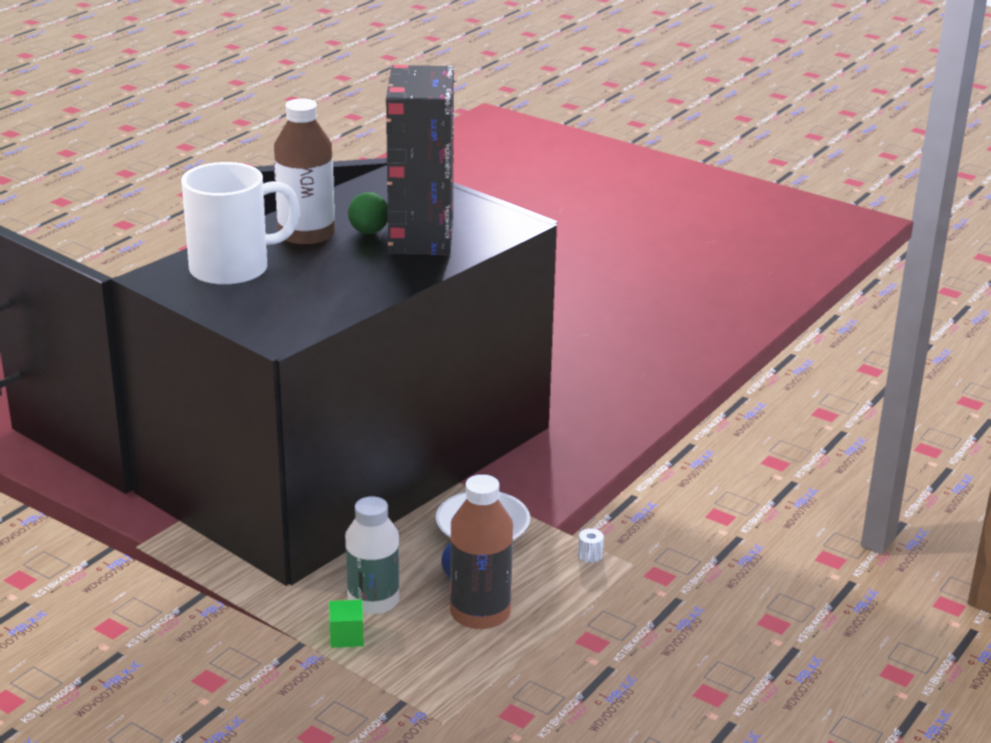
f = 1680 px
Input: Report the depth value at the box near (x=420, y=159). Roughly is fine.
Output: 1.6 metres.
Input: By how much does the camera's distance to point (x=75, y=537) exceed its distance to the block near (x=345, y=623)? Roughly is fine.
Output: 1.5 metres.
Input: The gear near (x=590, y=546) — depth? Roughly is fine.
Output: 1.7 metres.
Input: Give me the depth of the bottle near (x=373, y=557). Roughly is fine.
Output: 1.6 metres.
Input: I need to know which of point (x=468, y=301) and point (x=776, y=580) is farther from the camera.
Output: Point (x=776, y=580).
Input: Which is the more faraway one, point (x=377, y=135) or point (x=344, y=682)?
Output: Point (x=377, y=135).
